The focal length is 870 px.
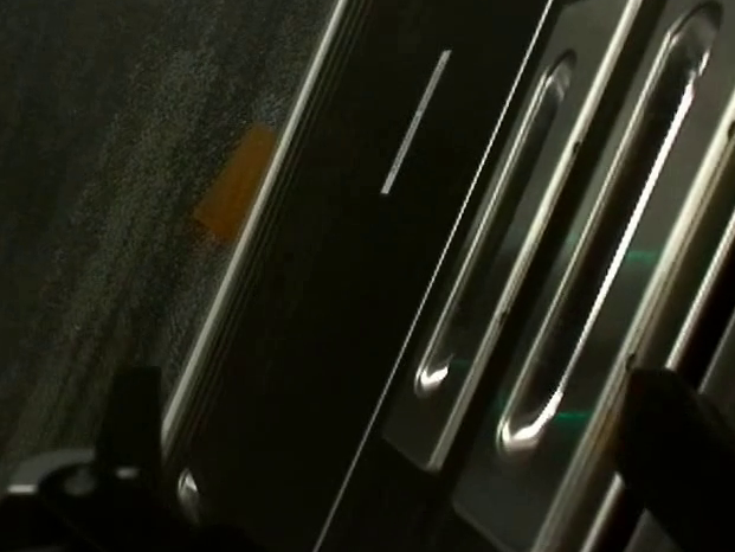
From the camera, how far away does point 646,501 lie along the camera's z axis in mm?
161

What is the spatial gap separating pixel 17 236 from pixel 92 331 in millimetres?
135

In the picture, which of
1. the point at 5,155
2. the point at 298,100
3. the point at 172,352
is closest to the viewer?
the point at 298,100

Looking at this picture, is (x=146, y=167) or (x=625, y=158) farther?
(x=146, y=167)

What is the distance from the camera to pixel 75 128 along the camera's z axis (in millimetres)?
912

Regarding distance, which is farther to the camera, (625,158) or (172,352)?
(172,352)

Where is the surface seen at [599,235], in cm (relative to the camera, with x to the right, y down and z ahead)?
(7.5, -1.4, 30.4)

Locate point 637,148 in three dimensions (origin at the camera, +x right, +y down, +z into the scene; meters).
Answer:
(0.088, -0.042, 0.305)

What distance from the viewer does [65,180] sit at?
36.06 inches

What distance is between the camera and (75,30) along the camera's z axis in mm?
899

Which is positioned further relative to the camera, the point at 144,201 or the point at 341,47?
the point at 144,201

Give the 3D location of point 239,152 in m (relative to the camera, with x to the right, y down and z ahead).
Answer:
(-0.143, -0.138, 0.957)

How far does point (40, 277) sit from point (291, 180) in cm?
34.1

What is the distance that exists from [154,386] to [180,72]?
0.852 meters

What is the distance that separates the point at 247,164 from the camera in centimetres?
94.8

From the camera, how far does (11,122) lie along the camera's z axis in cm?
88.9

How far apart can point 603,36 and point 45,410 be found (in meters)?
0.790

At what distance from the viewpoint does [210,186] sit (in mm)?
967

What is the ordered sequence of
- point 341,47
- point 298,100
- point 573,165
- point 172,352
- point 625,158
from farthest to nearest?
point 172,352
point 298,100
point 341,47
point 573,165
point 625,158

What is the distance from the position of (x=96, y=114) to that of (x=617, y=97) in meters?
0.712

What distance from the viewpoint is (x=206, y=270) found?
0.979 metres

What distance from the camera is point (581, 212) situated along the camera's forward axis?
319 millimetres

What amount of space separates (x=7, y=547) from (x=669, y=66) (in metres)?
0.267
